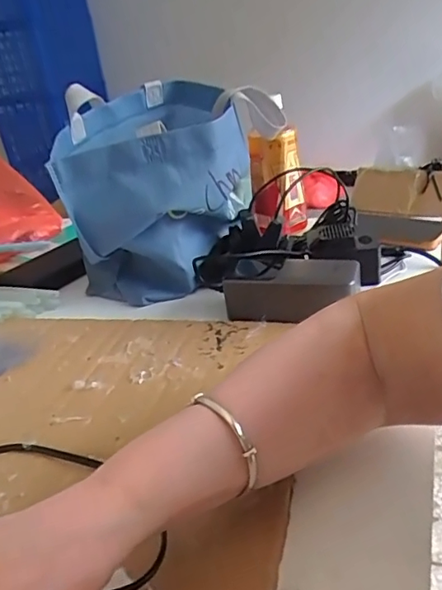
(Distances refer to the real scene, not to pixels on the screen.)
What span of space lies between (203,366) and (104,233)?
181mm

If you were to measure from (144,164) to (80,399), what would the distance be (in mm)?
231

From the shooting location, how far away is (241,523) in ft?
1.052

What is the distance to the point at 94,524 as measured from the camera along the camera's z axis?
229 millimetres

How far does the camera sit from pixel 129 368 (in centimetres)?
48.7

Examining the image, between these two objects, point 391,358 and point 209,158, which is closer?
point 391,358

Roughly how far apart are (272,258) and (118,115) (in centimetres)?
25.6

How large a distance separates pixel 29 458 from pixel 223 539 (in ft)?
0.543

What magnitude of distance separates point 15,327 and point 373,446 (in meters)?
0.419

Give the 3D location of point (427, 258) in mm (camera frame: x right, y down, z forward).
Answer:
(237, -42, 599)

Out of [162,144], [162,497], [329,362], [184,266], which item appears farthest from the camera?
[184,266]

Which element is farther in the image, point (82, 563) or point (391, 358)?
point (391, 358)

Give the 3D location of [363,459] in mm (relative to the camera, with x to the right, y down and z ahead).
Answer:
(93, 107, 344)

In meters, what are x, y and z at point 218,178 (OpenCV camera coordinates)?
(-0.003, -0.120, 0.547)

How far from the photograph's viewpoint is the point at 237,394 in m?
0.299

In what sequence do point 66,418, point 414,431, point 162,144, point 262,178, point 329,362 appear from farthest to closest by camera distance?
point 262,178 > point 162,144 > point 66,418 > point 414,431 > point 329,362

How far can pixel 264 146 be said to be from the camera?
0.698 meters

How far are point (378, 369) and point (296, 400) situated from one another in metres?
0.057

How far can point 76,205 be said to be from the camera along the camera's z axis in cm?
52.8

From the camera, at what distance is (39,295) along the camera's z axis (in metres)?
0.632

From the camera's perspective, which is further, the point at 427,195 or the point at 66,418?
the point at 427,195

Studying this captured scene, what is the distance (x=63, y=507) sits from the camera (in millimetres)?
237

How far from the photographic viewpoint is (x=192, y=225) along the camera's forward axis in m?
0.606
